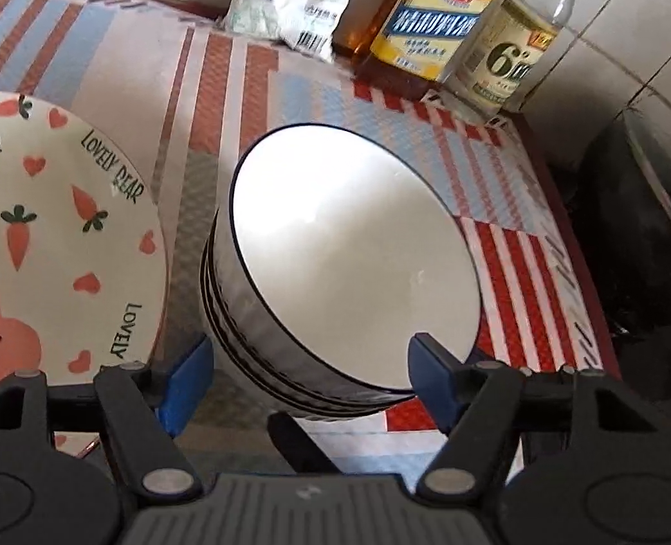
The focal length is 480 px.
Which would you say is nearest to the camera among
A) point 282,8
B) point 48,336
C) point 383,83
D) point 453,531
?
point 453,531

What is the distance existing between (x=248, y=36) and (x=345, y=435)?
1.108 feet

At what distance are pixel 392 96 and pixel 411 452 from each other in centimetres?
32.4

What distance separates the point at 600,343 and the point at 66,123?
44.7 centimetres

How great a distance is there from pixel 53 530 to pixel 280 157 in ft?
0.523

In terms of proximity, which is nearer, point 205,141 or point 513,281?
point 205,141

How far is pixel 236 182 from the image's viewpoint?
16.2 centimetres

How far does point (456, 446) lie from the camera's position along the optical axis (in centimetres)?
6.9

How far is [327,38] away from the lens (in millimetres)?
390

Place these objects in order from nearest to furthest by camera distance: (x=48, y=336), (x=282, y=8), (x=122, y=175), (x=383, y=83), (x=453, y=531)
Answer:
(x=453, y=531) → (x=48, y=336) → (x=122, y=175) → (x=282, y=8) → (x=383, y=83)

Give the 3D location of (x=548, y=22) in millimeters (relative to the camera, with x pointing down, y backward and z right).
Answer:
(-228, -372, 204)

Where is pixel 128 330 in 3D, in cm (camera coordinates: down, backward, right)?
(2.5, -18.7, -8.5)

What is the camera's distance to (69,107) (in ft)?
0.878

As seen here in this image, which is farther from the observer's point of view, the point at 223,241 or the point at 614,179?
the point at 614,179

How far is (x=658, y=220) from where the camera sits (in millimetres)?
389

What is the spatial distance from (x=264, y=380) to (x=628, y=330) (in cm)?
49.1

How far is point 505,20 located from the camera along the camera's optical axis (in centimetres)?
38.6

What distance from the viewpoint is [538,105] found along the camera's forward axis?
21.48 inches

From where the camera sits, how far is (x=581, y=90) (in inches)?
20.62

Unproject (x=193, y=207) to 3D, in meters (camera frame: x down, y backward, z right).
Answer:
(-0.039, -0.276, -0.084)

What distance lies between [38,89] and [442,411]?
31.2 centimetres

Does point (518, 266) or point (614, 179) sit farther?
point (614, 179)

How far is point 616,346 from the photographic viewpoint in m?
0.513
